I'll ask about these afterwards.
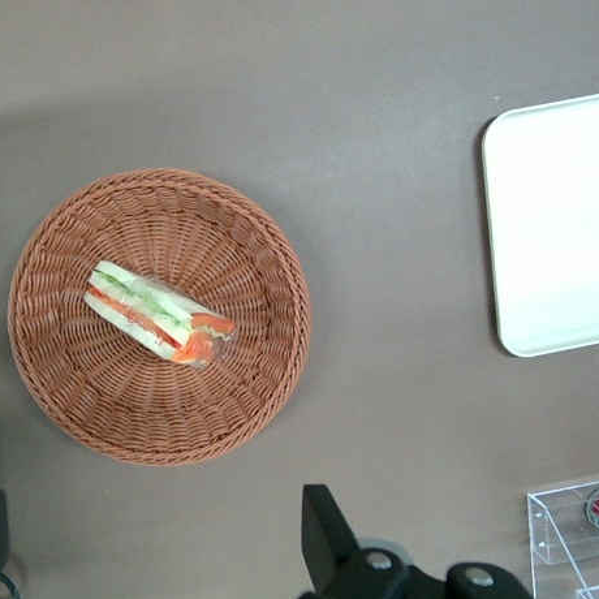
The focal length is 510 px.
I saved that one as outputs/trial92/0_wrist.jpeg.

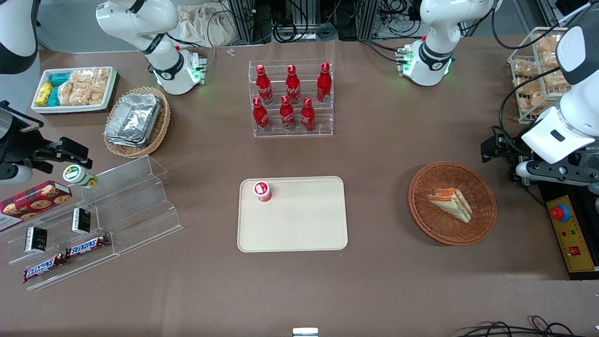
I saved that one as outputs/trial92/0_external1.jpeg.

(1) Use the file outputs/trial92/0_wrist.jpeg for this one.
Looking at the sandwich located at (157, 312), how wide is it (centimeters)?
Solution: roughly 5.6 centimetres
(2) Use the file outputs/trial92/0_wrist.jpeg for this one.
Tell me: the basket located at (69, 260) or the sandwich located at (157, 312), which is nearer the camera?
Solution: the sandwich
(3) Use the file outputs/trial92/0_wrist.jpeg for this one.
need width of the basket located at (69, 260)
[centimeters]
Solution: roughly 29.2 centimetres
